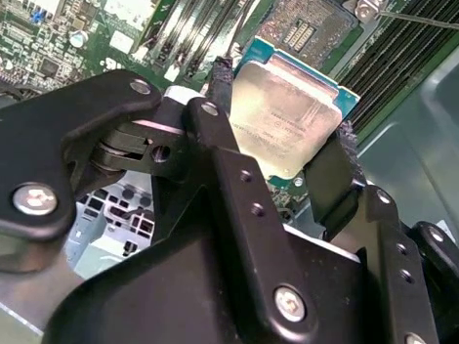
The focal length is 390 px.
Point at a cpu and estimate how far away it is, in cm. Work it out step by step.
Location: (281, 119)
Edges: (232, 86), (324, 142)
Span in the image = sqrt((324 - 232)^2 + (142 - 86)^2) = 108 px
Real span ≈ 4.2 cm
Distance = focal length * real span / span in the image = 390 * 4.2 / 108 = 15.2 cm
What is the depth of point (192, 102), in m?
0.110
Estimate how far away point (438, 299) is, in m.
0.101
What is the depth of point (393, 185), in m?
0.246
